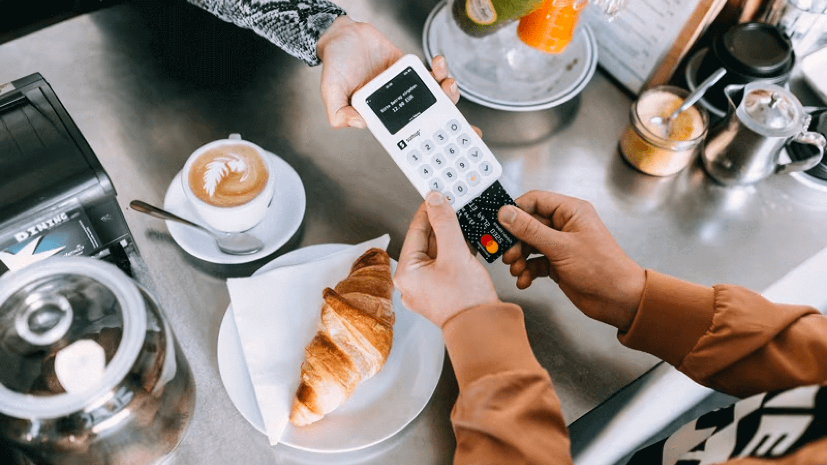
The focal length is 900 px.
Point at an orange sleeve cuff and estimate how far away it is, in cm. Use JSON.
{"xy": [488, 343], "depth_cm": 80.3}
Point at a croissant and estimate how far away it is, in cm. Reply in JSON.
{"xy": [347, 339], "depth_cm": 90.2}
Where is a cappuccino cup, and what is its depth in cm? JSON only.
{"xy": [229, 184], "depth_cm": 95.6}
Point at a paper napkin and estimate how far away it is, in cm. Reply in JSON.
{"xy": [284, 325], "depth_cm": 94.7}
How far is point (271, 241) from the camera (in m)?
1.00
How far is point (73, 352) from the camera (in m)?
0.74
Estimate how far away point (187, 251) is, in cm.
99.2
